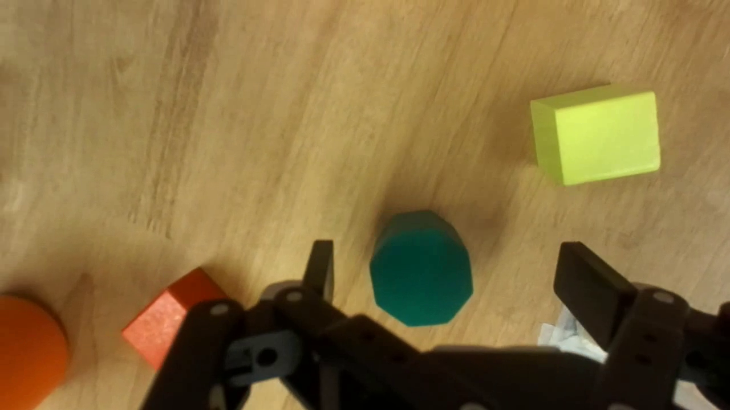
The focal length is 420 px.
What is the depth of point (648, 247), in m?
0.18
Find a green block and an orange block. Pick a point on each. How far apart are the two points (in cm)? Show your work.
Green block: at (422, 278), depth: about 15.0 cm
Orange block: at (162, 322), depth: about 17.7 cm
Gap in the image plane: about 10.9 cm
Depth gap = 17.7 - 15.0 = 2.7 cm
Total distance = sqrt(gap in the image plane^2 + depth gap^2) = sqrt(10.9^2 + 2.7^2) = 11.2 cm
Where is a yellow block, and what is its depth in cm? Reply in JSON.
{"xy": [608, 136], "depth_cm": 14.7}
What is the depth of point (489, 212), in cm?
18.5
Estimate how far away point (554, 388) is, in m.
0.09
